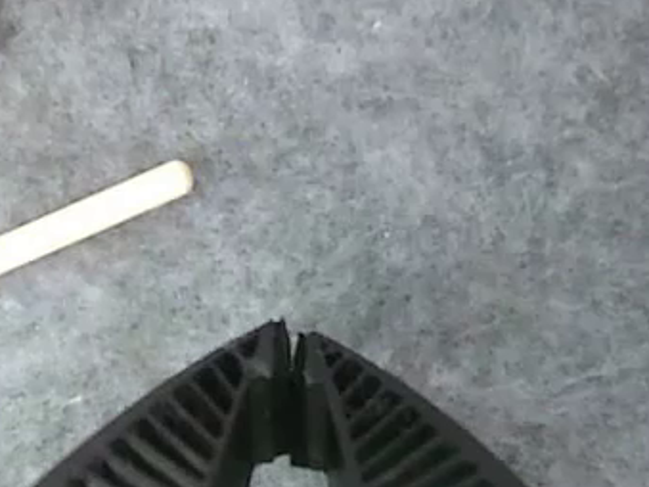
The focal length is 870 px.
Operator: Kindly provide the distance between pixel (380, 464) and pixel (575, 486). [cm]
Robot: 4
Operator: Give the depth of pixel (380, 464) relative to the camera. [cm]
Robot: 10
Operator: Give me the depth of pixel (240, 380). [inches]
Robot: 5
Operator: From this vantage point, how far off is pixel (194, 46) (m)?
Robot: 0.14
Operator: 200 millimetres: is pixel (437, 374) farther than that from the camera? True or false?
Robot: False
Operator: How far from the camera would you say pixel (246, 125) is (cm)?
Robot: 14
